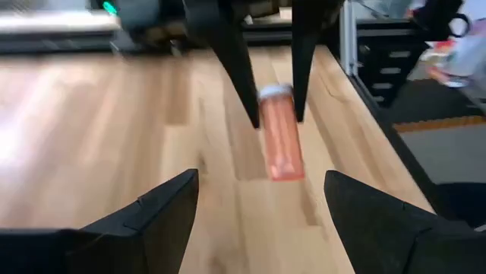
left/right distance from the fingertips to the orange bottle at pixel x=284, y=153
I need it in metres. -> 0.018 m to the right
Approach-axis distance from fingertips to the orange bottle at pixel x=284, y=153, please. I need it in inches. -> 2.5 in
